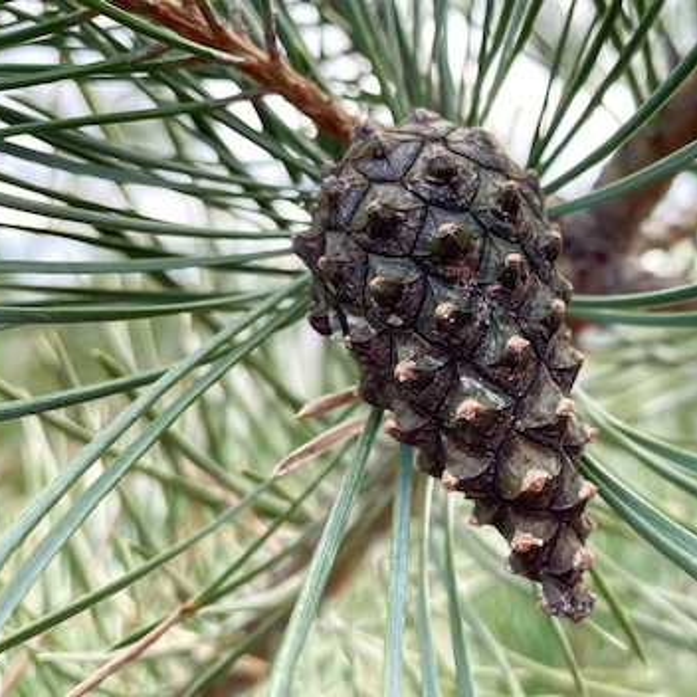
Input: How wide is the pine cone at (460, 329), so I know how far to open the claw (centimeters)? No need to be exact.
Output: about 2 centimeters
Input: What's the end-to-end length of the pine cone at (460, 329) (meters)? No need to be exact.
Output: about 0.05 meters
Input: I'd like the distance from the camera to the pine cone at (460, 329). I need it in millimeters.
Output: about 145 millimeters
